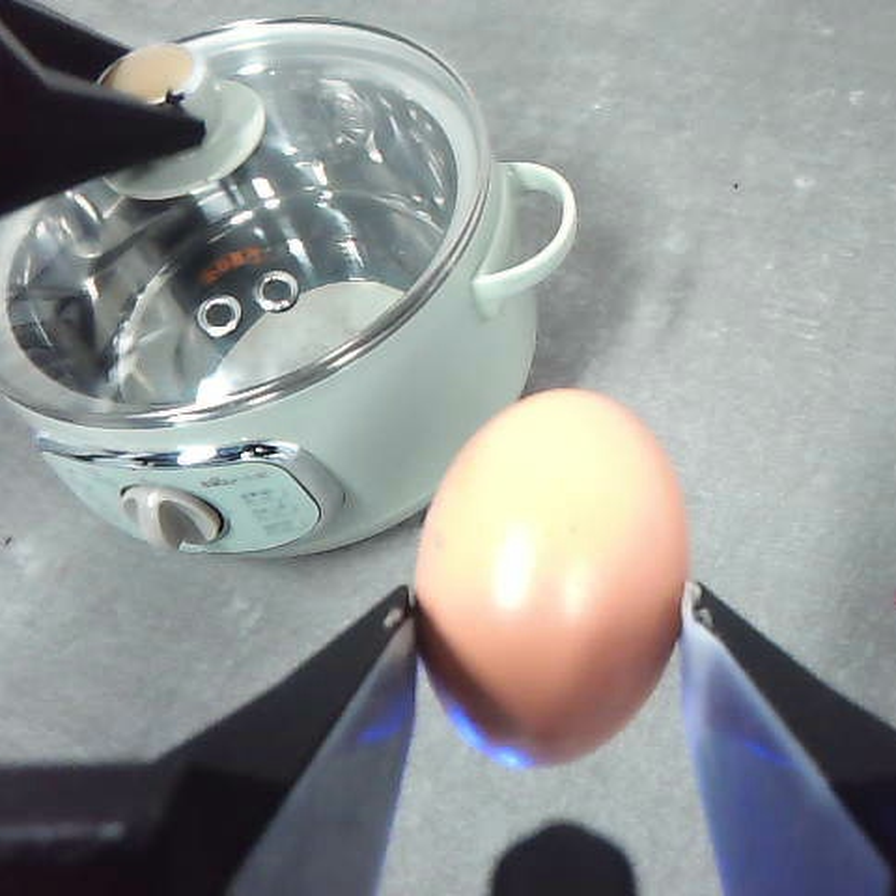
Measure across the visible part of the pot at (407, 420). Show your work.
Real span ≈ 25.7 cm
Edges: (93, 511), (400, 36)
Apparent span = √((400 - 93)² + (511 - 36)²) = 566 px
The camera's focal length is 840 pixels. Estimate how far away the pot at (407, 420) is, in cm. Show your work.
Depth = focal length × real span / apparent span = 840 × 25.7 / 566 = 38.1 cm
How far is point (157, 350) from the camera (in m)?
0.450
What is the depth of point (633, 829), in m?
0.339
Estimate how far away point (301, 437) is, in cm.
32.6
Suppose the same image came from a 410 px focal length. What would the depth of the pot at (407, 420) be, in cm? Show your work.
Depth = focal length × real span / apparent span = 410 × 25.7 / 566 = 18.6 cm
